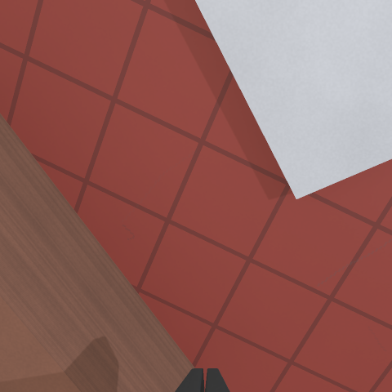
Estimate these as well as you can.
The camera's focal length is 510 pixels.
Question: Side offset from my fingertips to the block near (52, 286)?
Answer: Left: 4.5 centimeters

Question: Robot self-check: advance 7 centimeters in gripper direction; still short of the block near (52, 286)?
Answer: No

